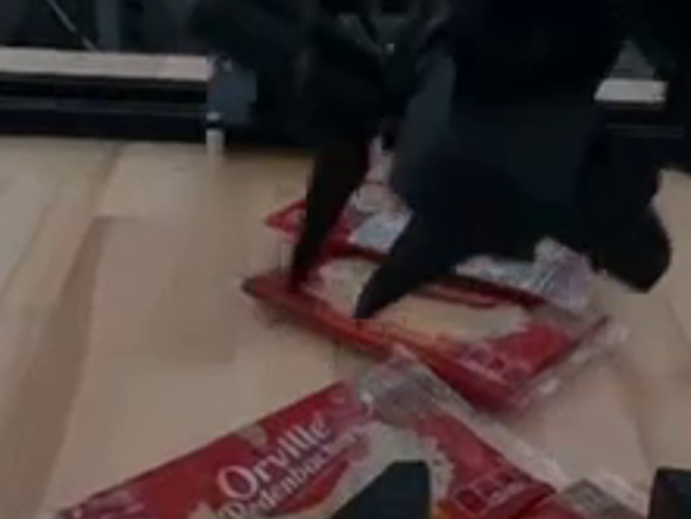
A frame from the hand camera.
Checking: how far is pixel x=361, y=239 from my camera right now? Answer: That's 21.9 inches.
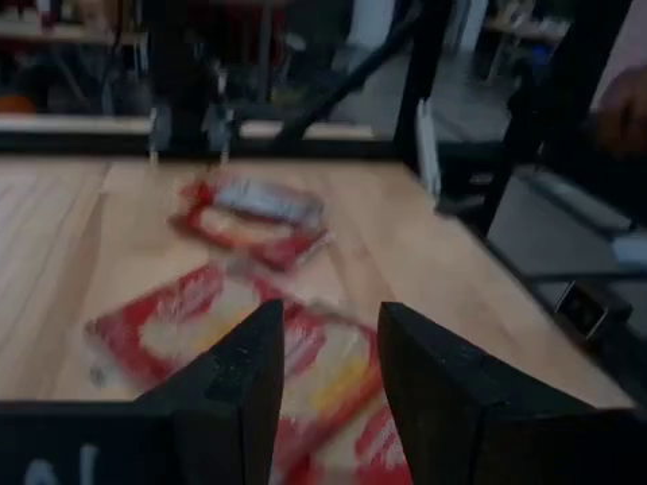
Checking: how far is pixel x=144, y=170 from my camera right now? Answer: That's 25.1 inches.
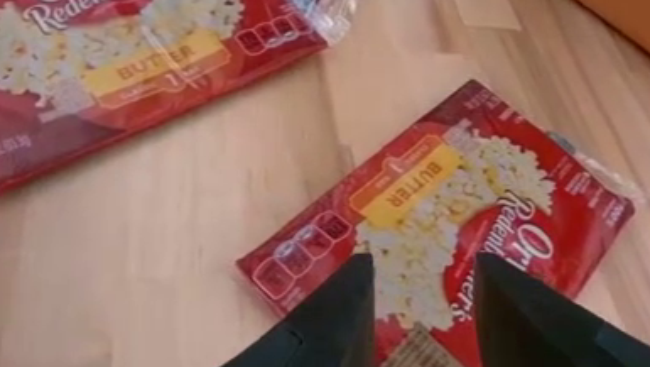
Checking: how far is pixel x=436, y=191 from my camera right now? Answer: That's 9.3 inches.
